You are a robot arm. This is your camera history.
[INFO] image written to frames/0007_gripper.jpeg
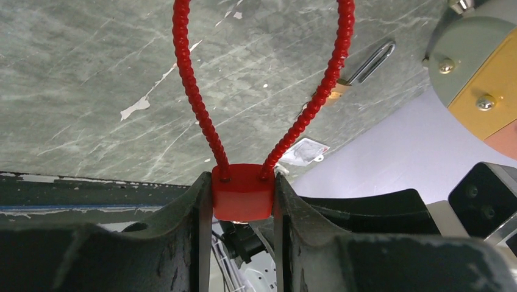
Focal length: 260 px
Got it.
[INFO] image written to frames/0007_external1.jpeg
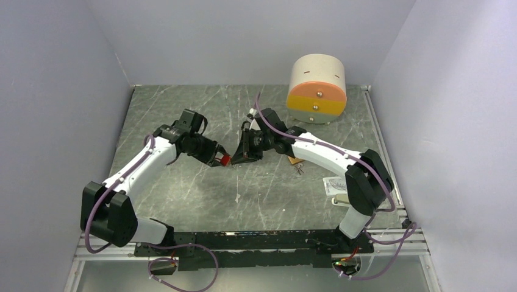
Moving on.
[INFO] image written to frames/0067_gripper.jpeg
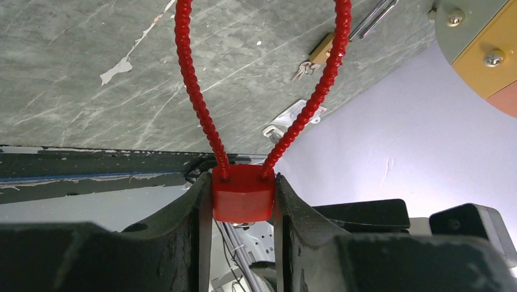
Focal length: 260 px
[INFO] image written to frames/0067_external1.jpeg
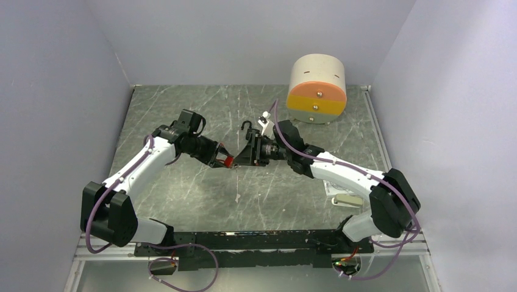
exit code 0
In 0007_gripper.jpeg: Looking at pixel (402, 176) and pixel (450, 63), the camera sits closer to pixel (450, 63).
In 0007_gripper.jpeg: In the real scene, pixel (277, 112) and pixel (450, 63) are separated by 0.275 m, point to point.
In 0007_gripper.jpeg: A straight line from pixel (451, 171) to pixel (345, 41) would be 0.742 m long.
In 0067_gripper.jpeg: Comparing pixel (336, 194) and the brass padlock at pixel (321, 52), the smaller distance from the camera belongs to the brass padlock at pixel (321, 52).
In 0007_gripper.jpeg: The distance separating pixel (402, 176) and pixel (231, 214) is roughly 0.708 m.
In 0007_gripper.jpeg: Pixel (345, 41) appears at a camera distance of 0.092 m.
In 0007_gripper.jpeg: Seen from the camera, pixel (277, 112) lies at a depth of 0.399 m.
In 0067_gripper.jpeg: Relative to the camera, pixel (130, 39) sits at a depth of 0.213 m.
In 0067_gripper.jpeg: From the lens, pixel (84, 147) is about 0.306 m away.
